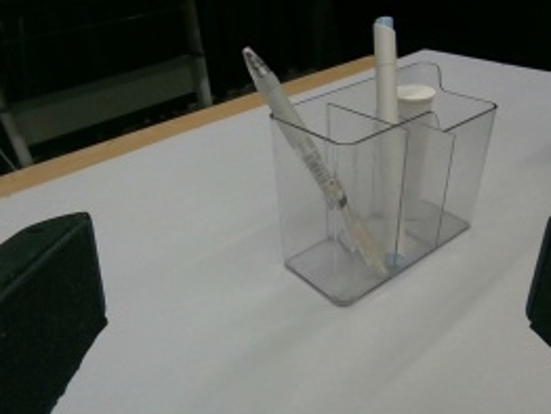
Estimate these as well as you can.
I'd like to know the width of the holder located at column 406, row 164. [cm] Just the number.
13.3
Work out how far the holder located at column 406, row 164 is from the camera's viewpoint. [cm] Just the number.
23.5
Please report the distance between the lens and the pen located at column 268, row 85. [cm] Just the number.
23.1
